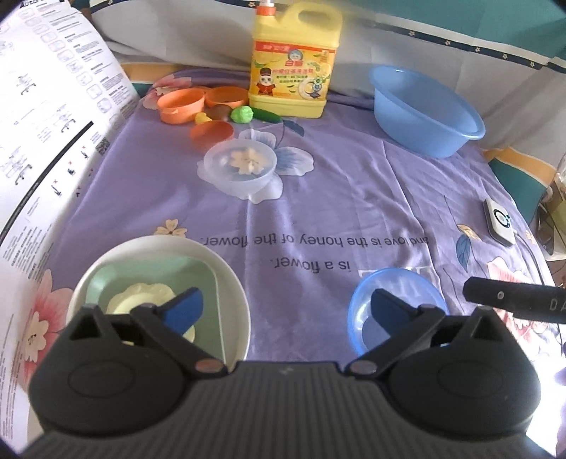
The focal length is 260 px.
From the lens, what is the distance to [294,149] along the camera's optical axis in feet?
1.337

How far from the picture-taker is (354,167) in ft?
1.296

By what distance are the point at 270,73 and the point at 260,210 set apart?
264 millimetres

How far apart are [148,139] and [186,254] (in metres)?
0.263

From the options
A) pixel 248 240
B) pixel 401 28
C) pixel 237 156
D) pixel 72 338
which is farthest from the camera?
pixel 401 28

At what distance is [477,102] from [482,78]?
0.073 m

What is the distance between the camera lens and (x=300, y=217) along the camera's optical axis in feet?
1.039

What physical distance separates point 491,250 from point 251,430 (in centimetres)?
42.3

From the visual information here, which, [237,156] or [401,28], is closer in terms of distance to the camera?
[237,156]

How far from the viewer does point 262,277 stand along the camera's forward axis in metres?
0.258

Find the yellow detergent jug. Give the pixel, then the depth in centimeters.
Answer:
(293, 67), 39.5 centimeters

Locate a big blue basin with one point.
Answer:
(425, 112)

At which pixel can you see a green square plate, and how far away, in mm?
(197,279), 234 mm

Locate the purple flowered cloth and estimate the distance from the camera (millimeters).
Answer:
[353, 197], 351 millimeters

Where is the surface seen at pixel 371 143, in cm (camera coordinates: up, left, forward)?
(15.2, -15.8, 44.5)

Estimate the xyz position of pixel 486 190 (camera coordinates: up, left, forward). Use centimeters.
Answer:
(7.6, -41.9, 42.3)

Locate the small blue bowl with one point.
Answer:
(357, 307)

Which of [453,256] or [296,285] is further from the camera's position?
[453,256]

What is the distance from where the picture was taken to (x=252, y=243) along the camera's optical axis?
0.284 metres

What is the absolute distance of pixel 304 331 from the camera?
0.746 ft

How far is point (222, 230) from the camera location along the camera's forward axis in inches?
11.50

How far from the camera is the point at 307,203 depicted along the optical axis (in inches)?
13.11

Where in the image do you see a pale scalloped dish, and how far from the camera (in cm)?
[140, 293], 21.9 cm
